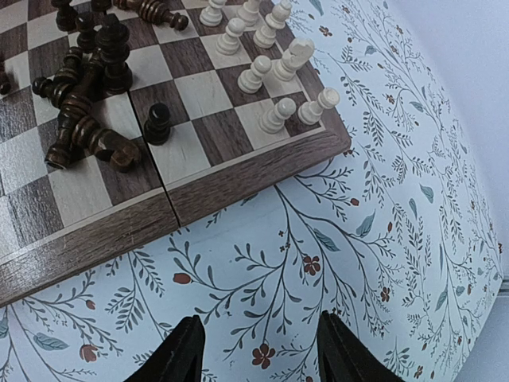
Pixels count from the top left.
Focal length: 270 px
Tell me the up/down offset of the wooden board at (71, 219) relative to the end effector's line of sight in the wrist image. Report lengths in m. Jog 0.024m up.
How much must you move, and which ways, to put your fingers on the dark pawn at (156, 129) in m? I'd say 0.050m to the left, 0.060m up and 0.064m forward.
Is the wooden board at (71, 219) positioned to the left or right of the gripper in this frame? Going by the photo, left.
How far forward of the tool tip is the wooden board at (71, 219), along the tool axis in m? About 0.037m.
